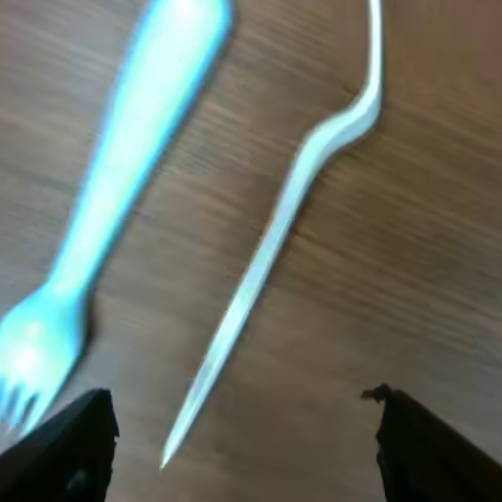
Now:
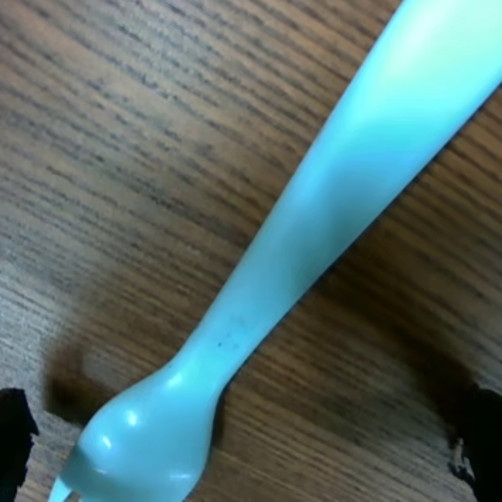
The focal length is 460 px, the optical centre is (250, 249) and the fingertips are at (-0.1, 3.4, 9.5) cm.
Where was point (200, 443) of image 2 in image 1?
[74, 331]
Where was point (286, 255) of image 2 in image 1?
[107, 198]
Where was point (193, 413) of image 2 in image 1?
[70, 309]
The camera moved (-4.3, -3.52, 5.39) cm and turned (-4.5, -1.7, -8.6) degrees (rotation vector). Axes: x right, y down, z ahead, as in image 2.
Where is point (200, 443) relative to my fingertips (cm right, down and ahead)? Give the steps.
Match in image 1: (74, 331)
Lens distortion: small
With the camera's turn undone = (74, 331) rotated by (4.5, 1.7, 8.6) degrees = (83, 268)
Disparity in y = 268 - 443 = -175 px
Pixels from centre = 268 - 249 = 19 px
Depth = (focal length * move down - pixels from centre * move ahead) / disparity = (460 * (-3.52) - 19 * 5.39) / (-175) = (-1619.2 - 102.41) / (-175) = -1721.61 / (-175) = 9.8 cm
Right of the camera = (x - centre x) * depth / focal length = (200 - 250) * 9.8 / 460 = -1.1 cm
Down from the camera = (y - centre y) * depth / focal length = (443 - 249) * 9.8 / 460 = 4.1 cm
From the fingertips = (right, down, depth) - fingertips = (-1.1, 4.1, 9.8) - (-0.1, 3.4, 9.5) = (-1.0, 0.7, 0.3) cm
If I closed now, would that point be between the fingertips? yes
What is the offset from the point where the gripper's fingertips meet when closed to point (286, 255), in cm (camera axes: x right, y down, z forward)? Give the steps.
Match in image 1: (107, 198)
Lens distortion: small
With the camera's turn undone = (107, 198) rotated by (4.5, 1.7, 8.6) degrees = (132, 142)
Disparity in x = 132 - 286 = -154 px
Pixels from centre = 132 - 250 = -118 px
Depth = (focal length * move right - pixels from centre * move ahead) / disparity = (460 * (-4.3) - (-118) * 5.39) / (-154) = (-1978 - (-636.02)) / (-154) = -1341.98 / (-154) = 8.7 cm
Right of the camera = (x - centre x) * depth / focal length = (286 - 250) * 8.7 / 460 = 0.7 cm
Down from the camera = (y - centre y) * depth / focal length = (255 - 249) * 8.7 / 460 = 0.1 cm
From the fingertips = (right, down, depth) - fingertips = (0.7, 0.1, 8.7) - (-0.1, 3.4, 9.5) = (0.8, -3.3, -0.8) cm
If I closed now, would that point be between the fingertips? no
